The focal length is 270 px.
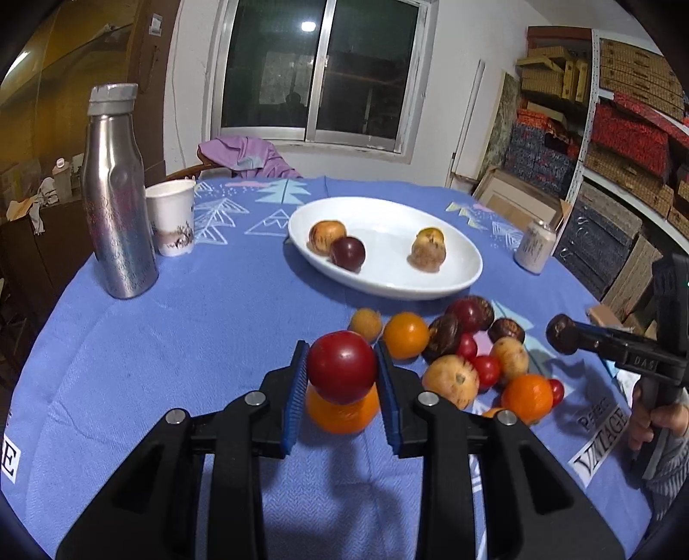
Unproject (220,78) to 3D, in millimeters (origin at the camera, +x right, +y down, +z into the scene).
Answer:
(-645, -1105, 996)

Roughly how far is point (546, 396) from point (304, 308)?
22.9 centimetres

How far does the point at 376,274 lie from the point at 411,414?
234 mm

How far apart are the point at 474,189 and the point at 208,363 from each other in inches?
72.01

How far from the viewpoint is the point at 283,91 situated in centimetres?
115.3

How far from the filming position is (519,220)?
3.798ft

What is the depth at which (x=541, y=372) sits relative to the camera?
0.695 ft

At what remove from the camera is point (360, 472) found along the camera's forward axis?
0.441 ft

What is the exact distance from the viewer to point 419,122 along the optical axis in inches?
49.79

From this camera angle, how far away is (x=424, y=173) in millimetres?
1470

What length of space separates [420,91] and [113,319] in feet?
5.465

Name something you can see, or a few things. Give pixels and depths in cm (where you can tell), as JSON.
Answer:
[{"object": "steel bottle", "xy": [116, 194]}, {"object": "paper cup", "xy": [172, 218], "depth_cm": 25.8}, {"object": "red tomato", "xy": [341, 366], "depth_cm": 10.2}, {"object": "white oval plate", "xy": [388, 280]}, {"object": "dark plum", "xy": [348, 253], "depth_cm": 27.4}, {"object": "orange", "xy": [342, 415], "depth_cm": 13.1}]

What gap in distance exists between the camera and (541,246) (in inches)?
14.40

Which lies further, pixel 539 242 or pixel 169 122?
pixel 169 122

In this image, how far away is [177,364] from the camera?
0.568ft

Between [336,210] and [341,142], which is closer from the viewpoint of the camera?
[336,210]

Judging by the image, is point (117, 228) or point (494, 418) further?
point (117, 228)

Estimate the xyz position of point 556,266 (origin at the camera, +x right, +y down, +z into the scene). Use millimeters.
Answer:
(469, -37, 433)
